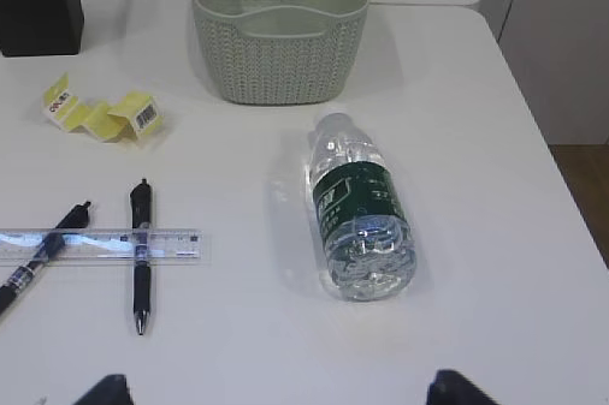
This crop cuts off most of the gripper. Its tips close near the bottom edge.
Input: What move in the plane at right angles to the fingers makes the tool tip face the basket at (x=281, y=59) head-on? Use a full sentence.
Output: Centering the claw on the basket at (x=281, y=59) means moving it 0.011 m right and 0.025 m up.
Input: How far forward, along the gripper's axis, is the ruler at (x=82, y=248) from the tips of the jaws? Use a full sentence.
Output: The forward distance from the fingertips along the tool axis to the ruler at (x=82, y=248) is 0.301 m.
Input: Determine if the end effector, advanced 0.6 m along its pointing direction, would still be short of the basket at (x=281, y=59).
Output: nope
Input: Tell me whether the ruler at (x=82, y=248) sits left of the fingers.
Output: yep
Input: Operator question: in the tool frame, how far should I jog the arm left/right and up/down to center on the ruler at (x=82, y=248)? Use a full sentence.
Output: To line the gripper up with the ruler at (x=82, y=248) in its own frame, it should move 0.136 m left and 0.093 m down.
